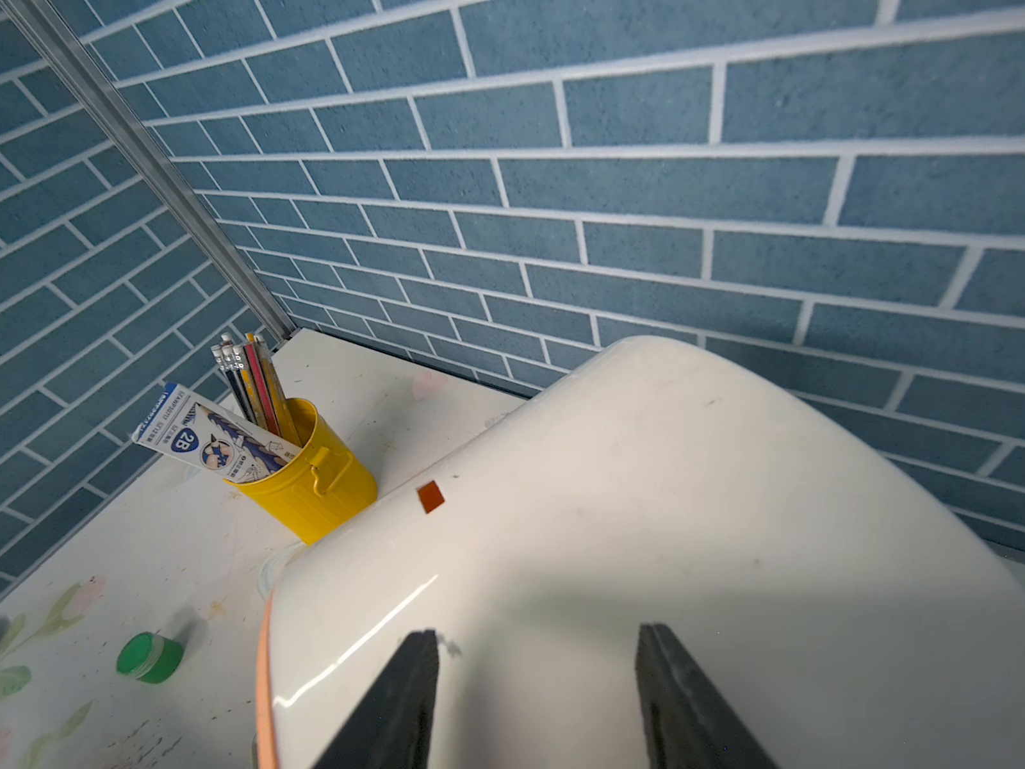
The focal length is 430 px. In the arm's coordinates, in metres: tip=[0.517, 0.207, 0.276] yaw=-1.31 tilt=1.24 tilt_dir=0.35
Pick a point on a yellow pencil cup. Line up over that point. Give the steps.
Yellow pencil cup: pixel (321, 489)
Where the gripper would land: (536, 656)
Gap right in the picture ≈ -0.236 m
Gap up in the picture ≈ 0.183 m
Picture right, in the arm's axes = (cos(yaw), sin(yaw)) = (cos(-1.31), sin(-1.31)) = (0.258, -0.966)
Picture up, in the arm's axes = (-sin(yaw), cos(yaw)) = (0.966, 0.258)
Move = gap right * picture right + gap up * picture up = -0.236 * (0.258, -0.966) + 0.183 * (0.966, 0.258) = (0.116, 0.275) m
Goal = tip + move = (0.517, 0.207) + (0.116, 0.275) = (0.633, 0.482) m
Distance to move = sqrt(0.116^2 + 0.275^2) = 0.298 m
Lined up before the move (within 0.02 m)? 0.298 >= 0.02, so no
